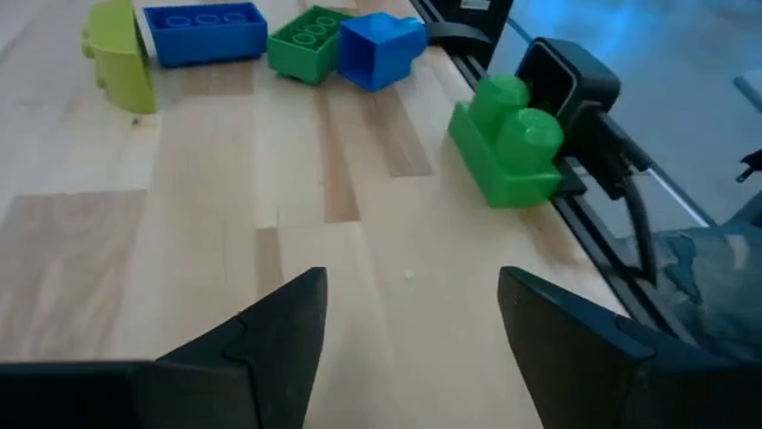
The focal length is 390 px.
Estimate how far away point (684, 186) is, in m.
1.654
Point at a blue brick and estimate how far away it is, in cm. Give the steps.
Position in the image: (205, 33)
Endpoints: (153, 37), (267, 30)
Size in pixels = √((267 - 153)² + (37 - 30)²) = 114 px
True size ≈ 6.3 cm
Depth = focal length · true size / size in pixels = 390 · 6.3 / 114 = 21.6 cm
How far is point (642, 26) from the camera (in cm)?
301.7
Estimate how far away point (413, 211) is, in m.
0.176
